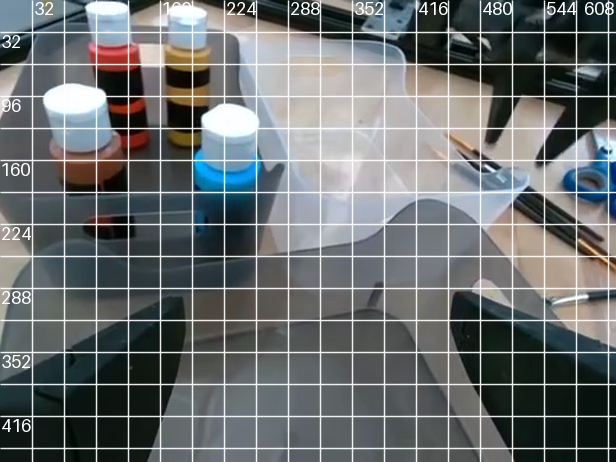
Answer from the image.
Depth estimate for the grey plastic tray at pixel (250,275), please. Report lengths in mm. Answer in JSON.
{"answer_mm": 214}
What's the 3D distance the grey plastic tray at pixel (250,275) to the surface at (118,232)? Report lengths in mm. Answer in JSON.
{"answer_mm": 71}
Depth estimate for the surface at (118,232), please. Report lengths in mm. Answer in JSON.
{"answer_mm": 205}
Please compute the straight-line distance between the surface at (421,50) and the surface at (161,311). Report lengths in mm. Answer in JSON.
{"answer_mm": 575}
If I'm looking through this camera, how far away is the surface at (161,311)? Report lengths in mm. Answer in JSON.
{"answer_mm": 92}
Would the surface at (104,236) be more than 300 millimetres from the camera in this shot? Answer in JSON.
{"answer": false}
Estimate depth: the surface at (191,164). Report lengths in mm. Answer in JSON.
{"answer_mm": 339}
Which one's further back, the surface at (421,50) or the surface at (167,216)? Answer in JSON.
{"answer": "surface at (421,50)"}
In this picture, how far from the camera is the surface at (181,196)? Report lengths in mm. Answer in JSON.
{"answer_mm": 194}
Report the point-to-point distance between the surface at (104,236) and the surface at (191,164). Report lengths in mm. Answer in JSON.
{"answer_mm": 149}
